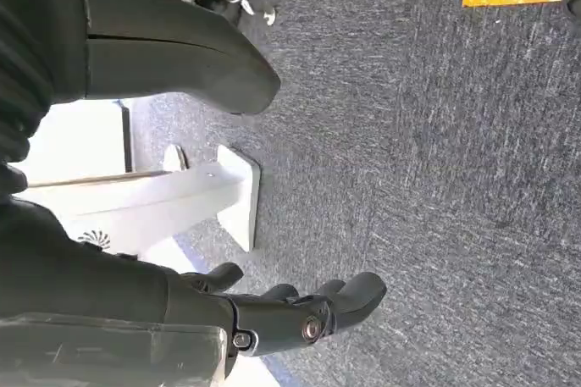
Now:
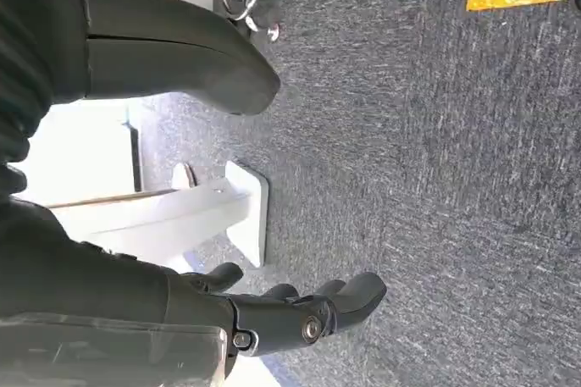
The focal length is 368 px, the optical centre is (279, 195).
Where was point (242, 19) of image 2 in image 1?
[238, 2]
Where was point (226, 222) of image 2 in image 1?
[217, 206]
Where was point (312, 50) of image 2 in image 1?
[308, 37]
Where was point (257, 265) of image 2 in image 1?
[247, 249]
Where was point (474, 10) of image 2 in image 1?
[470, 6]
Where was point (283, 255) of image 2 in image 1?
[272, 240]
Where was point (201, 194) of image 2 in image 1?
[192, 178]
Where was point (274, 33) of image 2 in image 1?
[271, 17]
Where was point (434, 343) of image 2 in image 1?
[414, 330]
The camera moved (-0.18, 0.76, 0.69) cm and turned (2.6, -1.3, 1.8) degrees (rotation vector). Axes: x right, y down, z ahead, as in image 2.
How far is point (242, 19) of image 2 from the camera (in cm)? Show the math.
Same point in image 1: (238, 2)
Lens distortion: small
With the camera's turn undone = (238, 2) rotated by (-2.6, 1.3, -1.8) degrees = (242, 24)
Disparity in y = 24 - 19 = 5 px, too small to triangulate
Depth ~ 97.7 cm
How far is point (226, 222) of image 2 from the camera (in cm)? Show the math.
Same point in image 1: (217, 206)
Lens distortion: small
With the camera's turn undone = (217, 206) rotated by (-2.6, 1.3, -1.8) degrees = (226, 224)
Disparity in y = 224 - 222 = 2 px, too small to triangulate
Depth ~ 101.8 cm
